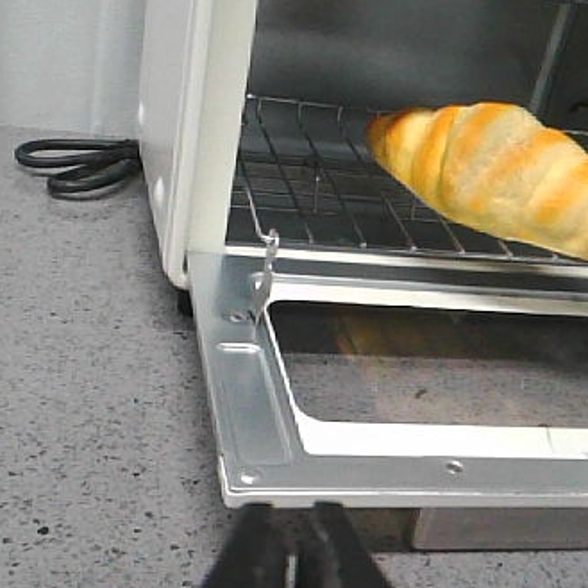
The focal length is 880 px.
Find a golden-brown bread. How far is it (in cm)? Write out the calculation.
Position in the image: (512, 177)
Endpoints: (502, 238), (542, 125)
Size in pixels = sqrt((542 - 502)^2 + (238 - 125)^2) = 120 px
True size ≈ 5.4 cm
Depth = focal length * true size / size in pixels = 880 * 5.4 / 120 = 39.6 cm
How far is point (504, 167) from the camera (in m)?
0.386
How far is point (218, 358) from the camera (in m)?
0.344
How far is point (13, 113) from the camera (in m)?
0.653
